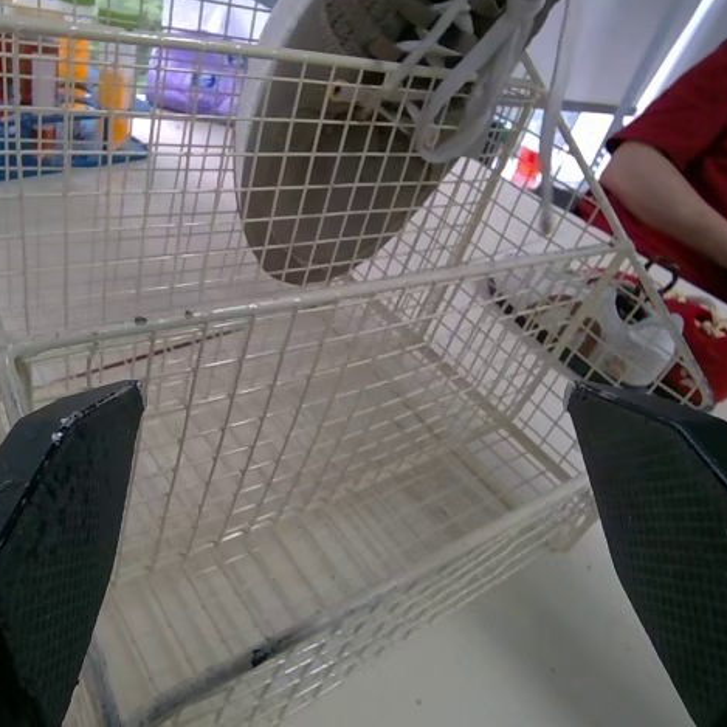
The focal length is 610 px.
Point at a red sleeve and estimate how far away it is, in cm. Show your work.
Location: (681, 123)
Edges: (669, 88), (713, 138)
Size in pixels = √((713 - 669)² + (138 - 88)²) = 67 px
True size ≈ 10.2 cm
Distance from the camera = focal length × true size / size in pixels = 610 × 10.2 / 67 = 92.9 cm
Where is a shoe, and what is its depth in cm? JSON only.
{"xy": [330, 185], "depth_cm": 28.1}
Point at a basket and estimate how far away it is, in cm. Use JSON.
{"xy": [357, 454], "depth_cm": 31.1}
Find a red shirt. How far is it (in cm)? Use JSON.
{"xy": [720, 123], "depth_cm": 89.2}
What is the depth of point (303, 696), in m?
0.20
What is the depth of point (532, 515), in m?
0.19
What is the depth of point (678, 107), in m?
0.91
